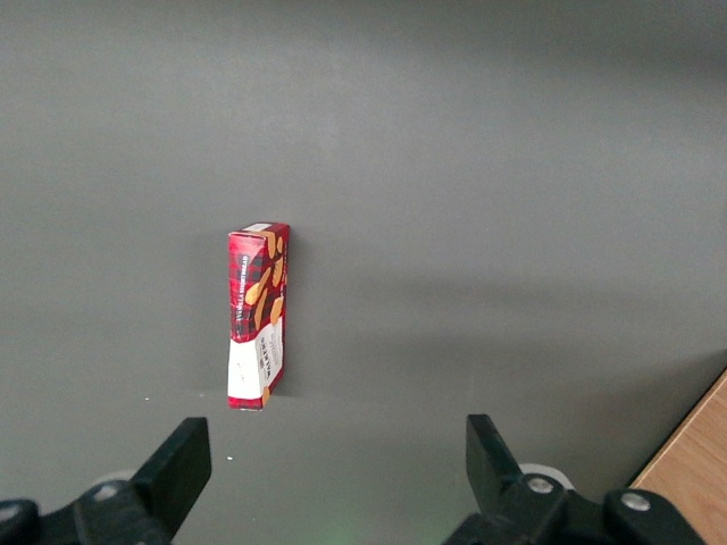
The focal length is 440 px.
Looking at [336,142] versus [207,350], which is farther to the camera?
[207,350]

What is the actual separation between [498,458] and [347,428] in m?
0.519

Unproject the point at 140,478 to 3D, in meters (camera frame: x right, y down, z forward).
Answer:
(-0.054, 0.048, 0.104)

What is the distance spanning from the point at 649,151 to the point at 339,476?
22.56 inches

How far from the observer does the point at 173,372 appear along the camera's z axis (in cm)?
57.7

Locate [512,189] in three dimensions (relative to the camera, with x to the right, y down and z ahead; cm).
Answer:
(17.1, -10.5, 51.5)

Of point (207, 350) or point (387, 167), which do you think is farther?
point (207, 350)

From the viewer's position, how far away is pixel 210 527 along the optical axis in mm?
651

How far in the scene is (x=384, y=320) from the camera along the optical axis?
0.560 metres

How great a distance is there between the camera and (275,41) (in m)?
0.476

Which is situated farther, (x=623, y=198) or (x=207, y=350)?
(x=207, y=350)

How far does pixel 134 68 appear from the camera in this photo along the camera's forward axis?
0.484 meters

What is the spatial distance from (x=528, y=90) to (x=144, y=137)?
43.7 centimetres

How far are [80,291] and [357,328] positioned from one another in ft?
1.151

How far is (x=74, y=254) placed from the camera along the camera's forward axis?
53.7 centimetres

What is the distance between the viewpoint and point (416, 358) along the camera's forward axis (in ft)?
1.883

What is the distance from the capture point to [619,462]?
615 millimetres

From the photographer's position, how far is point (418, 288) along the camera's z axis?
548 mm

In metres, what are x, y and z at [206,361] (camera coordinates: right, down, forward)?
(-0.209, 0.109, 0.574)

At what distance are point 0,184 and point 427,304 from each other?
476 millimetres

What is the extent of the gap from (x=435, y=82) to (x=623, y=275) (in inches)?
12.81
